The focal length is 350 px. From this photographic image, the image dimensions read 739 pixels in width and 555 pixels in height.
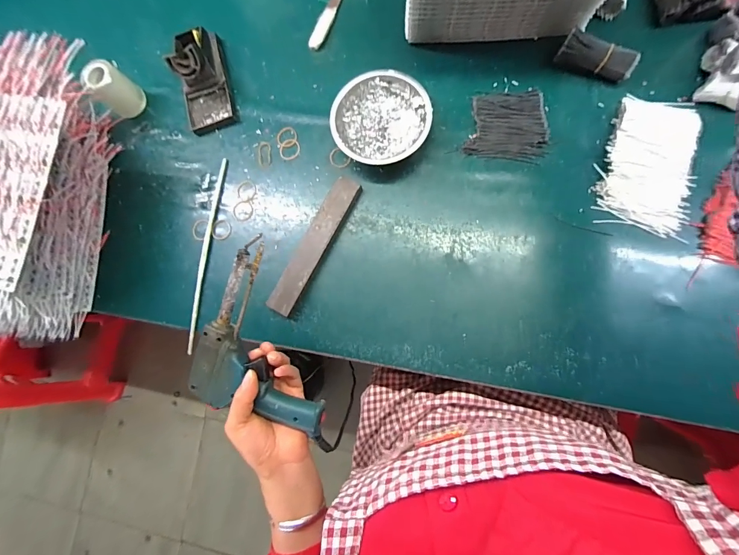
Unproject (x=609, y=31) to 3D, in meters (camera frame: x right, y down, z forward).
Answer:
(0.318, -0.325, 0.460)

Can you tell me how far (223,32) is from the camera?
540mm

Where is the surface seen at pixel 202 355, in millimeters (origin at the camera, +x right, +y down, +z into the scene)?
(-178, 82, 369)

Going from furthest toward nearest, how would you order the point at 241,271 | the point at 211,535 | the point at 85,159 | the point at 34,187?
the point at 211,535 → the point at 85,159 → the point at 34,187 → the point at 241,271

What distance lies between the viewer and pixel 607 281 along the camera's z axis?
0.417m

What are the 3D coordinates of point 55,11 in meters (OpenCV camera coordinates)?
(-0.513, -0.434, 0.567)

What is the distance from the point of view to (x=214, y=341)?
0.362 metres

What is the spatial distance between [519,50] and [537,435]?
486 mm

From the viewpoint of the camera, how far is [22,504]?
117.2 cm

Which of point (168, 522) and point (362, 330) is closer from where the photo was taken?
point (362, 330)

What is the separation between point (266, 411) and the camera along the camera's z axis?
1.193 feet

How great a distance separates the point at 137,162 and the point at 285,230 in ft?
0.884

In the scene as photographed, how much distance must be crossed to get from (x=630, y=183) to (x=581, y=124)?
0.098m

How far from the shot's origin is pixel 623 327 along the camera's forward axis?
406mm

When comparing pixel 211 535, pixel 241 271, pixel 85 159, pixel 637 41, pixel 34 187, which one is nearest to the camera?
pixel 241 271

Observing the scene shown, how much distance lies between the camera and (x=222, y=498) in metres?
1.162

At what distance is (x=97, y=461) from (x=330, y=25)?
153.6cm

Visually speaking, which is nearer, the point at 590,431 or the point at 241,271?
the point at 241,271

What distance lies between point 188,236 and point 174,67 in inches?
8.98

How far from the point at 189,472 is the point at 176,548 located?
0.233 meters

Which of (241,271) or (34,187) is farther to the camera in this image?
(34,187)

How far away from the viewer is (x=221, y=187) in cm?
50.8

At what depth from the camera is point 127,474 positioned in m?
1.230
